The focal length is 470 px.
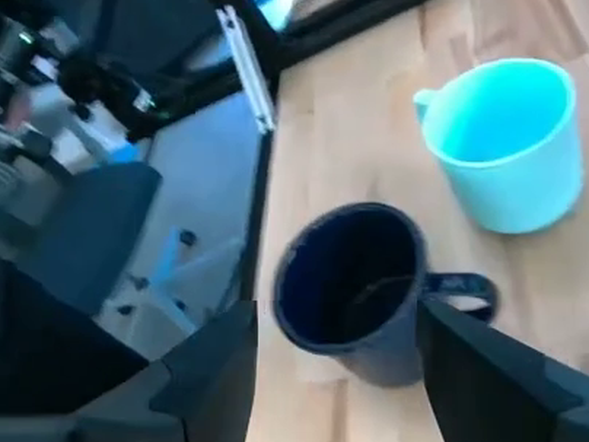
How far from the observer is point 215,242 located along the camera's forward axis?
1852 millimetres

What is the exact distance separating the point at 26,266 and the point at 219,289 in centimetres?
62.2

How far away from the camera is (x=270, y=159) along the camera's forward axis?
0.54 m

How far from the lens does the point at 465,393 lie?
0.08 meters

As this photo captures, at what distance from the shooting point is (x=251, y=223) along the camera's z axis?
1.627 feet

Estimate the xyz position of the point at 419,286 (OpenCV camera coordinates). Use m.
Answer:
(0.069, 0.036, 0.262)

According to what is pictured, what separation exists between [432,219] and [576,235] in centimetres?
10.4

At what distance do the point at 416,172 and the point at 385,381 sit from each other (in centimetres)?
19.0

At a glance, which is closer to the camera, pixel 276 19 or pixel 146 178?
pixel 276 19

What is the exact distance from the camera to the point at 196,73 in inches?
28.93

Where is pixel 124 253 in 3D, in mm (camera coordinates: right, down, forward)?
(-465, 88, 1295)

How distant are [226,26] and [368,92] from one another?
0.21 metres

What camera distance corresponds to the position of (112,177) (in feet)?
4.74

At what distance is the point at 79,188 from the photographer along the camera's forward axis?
1520mm

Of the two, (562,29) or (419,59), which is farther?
(419,59)

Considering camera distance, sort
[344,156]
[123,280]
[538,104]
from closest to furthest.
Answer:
1. [538,104]
2. [344,156]
3. [123,280]

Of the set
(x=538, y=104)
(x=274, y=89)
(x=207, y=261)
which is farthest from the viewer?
(x=207, y=261)

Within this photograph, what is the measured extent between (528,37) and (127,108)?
0.54 metres

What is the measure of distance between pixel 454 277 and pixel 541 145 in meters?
0.09

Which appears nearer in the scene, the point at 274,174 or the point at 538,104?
the point at 538,104

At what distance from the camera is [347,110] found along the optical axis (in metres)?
0.52

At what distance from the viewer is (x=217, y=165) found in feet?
7.05

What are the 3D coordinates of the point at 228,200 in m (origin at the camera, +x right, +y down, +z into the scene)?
(-0.273, -0.083, 1.962)
